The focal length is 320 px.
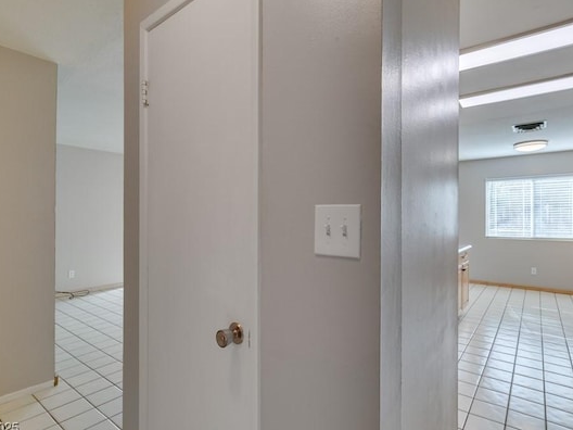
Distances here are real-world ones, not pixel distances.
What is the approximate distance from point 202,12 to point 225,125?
0.44 metres

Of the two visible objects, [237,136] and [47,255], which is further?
[47,255]

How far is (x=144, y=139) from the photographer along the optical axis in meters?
1.41

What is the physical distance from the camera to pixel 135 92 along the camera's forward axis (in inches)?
57.7

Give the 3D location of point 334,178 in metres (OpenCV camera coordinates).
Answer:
(0.12, -0.09, 0.76)

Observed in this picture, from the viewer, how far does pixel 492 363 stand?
2913 millimetres

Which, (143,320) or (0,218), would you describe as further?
(0,218)

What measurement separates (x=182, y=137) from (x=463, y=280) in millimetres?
4257

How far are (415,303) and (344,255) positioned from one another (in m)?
0.37

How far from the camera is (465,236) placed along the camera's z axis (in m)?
6.45

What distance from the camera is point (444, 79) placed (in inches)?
51.7

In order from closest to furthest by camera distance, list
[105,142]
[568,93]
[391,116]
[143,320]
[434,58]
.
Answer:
[391,116] → [434,58] → [143,320] → [568,93] → [105,142]

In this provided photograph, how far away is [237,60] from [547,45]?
222 centimetres

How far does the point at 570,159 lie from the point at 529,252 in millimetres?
1769

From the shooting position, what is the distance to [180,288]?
1235 millimetres

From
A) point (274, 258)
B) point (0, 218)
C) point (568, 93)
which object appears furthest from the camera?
point (568, 93)

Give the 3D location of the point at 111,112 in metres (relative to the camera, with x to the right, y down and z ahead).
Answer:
(-2.04, -1.21, 3.89)

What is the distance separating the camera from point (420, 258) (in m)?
1.01

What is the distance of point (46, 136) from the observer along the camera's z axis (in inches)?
102

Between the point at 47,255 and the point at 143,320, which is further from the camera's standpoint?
the point at 47,255

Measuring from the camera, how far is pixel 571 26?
1796 millimetres

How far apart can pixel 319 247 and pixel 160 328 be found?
0.89 metres

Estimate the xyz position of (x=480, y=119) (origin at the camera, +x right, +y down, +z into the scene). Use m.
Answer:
(2.29, -1.12, 3.66)
